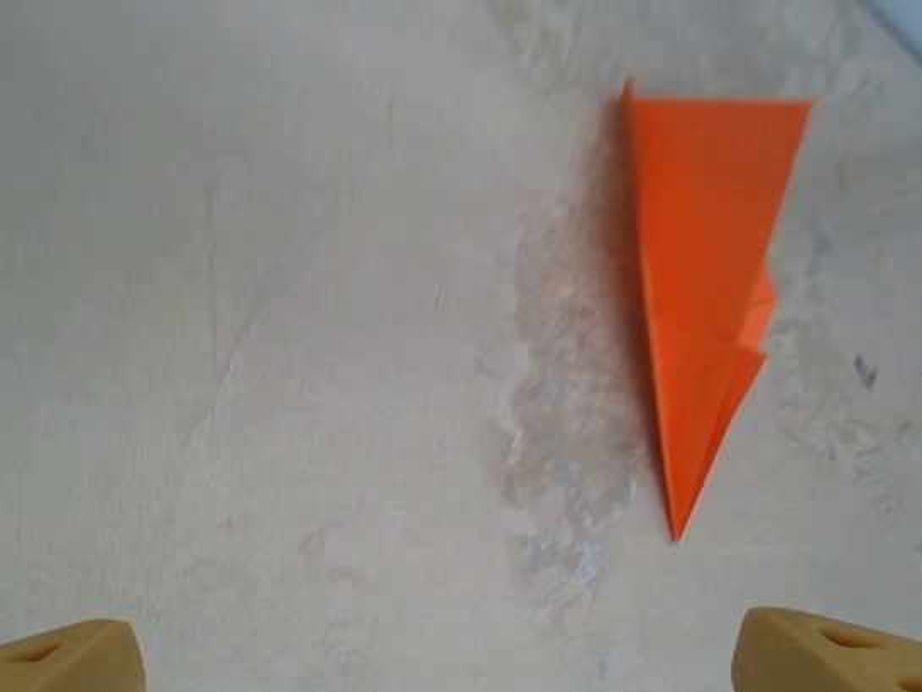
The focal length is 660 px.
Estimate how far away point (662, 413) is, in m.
0.291
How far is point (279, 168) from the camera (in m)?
0.214
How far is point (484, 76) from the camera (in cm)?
26.7
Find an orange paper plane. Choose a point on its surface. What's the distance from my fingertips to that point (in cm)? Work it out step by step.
Where the fingertips would meet: at (432, 642), depth ~ 9.4 cm
Orange paper plane: at (713, 159), depth ~ 27.6 cm
Forward = object depth - fingertip depth = 27.6 - 9.4 = 18.2 cm
Right of the fingertips ~ 12.0 cm
Down from the fingertips ~ -13.6 cm
Distance = sqrt(forward**2 + right**2 + down**2) = sqrt(18.2**2 + 12.0**2 + (-13.6)**2) = 25.7 cm
